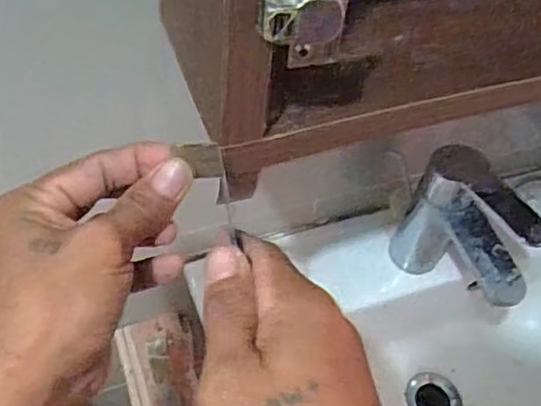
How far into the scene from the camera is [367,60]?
356 mm

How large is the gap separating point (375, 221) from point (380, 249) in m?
0.030

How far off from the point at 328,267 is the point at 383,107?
33.8cm

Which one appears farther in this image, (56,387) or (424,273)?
(424,273)

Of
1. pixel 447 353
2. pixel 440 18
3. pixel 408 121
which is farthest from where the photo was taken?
pixel 447 353

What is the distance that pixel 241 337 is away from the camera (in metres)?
0.251

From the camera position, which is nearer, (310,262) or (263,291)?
(263,291)

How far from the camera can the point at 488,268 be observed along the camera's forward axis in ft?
1.739

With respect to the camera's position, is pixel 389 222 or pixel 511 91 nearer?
pixel 511 91

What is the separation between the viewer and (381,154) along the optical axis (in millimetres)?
625

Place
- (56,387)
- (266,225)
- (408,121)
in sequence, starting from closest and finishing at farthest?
1. (56,387)
2. (408,121)
3. (266,225)

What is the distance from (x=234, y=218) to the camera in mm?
619

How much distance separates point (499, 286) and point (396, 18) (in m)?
0.253

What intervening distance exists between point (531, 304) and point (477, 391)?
4.49 inches

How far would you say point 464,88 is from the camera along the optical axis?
352 mm

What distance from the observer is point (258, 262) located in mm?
280

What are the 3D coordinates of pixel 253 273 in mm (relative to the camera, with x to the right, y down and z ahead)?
(-8, 31, 275)

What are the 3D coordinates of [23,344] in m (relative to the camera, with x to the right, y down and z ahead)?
(-0.102, 0.058, 0.252)

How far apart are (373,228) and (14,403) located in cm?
47.1

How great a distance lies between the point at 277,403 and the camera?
0.226 metres

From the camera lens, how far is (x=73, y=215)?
0.305m

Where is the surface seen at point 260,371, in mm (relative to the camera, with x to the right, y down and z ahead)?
(-4, 63, 232)
